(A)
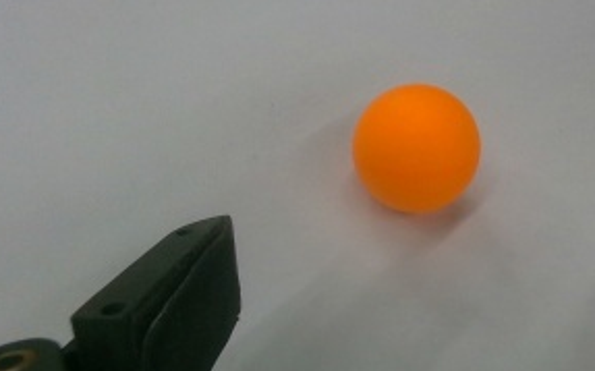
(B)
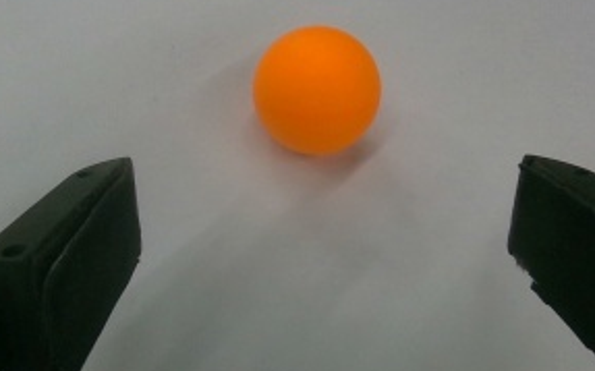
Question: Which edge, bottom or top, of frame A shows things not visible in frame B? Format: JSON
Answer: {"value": "top"}

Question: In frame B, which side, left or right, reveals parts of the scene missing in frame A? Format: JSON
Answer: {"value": "right"}

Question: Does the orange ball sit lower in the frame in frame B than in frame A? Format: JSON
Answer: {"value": "no"}

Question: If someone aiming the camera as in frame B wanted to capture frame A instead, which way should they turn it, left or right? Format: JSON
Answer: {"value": "left"}

